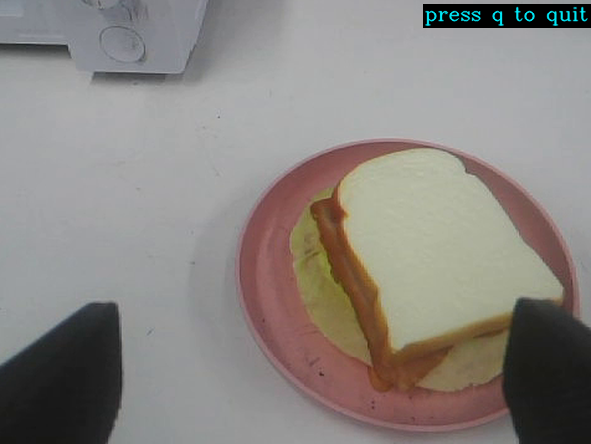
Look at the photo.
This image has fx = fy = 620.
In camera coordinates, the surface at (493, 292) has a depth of 347 mm.
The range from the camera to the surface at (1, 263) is 433 mm.
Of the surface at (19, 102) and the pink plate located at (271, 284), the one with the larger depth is the surface at (19, 102).
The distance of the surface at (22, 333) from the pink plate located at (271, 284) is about 156 mm.
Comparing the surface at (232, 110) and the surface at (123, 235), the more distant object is the surface at (232, 110).
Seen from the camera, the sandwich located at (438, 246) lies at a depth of 367 mm.
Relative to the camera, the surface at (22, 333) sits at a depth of 399 mm.
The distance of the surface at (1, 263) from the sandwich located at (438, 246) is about 291 mm.
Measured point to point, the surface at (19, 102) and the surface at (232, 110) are 182 mm apart.
